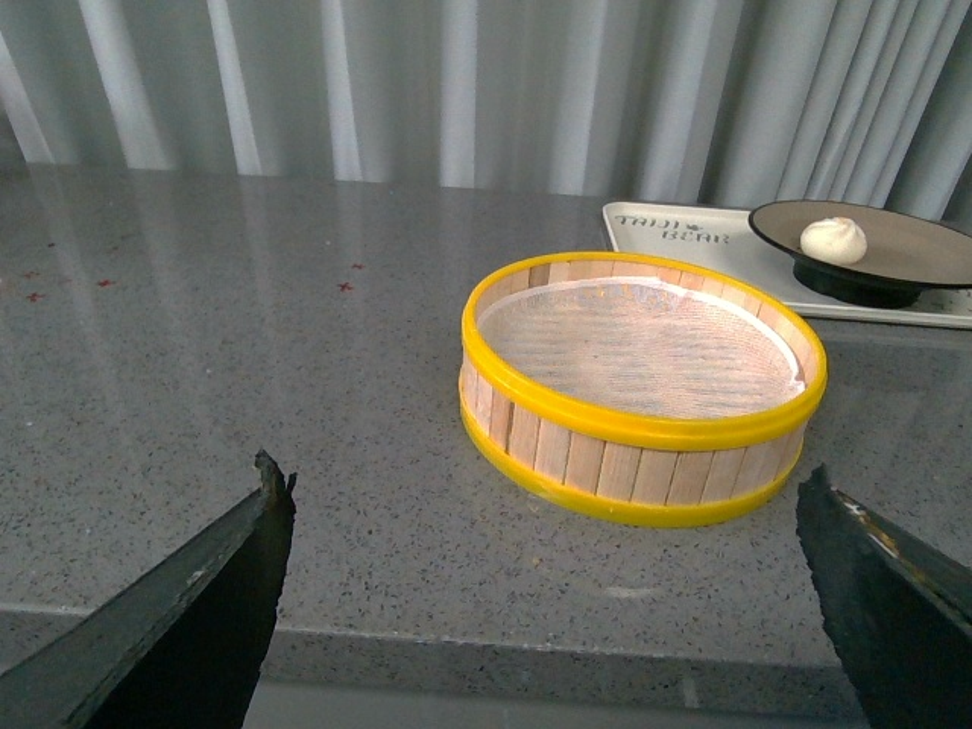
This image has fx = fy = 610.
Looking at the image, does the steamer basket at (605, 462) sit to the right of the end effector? yes
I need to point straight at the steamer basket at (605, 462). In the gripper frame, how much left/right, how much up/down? right 0.051 metres / down 0.119 metres
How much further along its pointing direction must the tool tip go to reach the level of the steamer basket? about 0.161 metres
